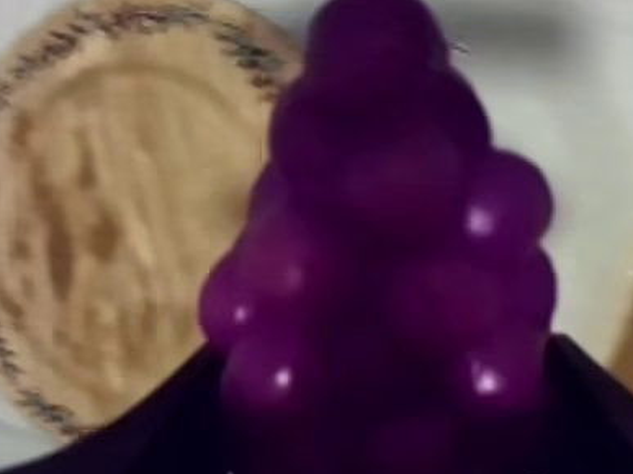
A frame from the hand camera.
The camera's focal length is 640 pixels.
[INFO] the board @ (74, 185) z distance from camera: 0.386m.
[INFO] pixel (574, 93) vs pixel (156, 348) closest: Pixel (574, 93).
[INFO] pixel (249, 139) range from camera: 0.351m.
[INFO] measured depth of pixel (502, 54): 0.325m.
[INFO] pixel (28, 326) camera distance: 0.402m.
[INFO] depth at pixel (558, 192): 0.326m.
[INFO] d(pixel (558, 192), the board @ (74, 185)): 0.292m.
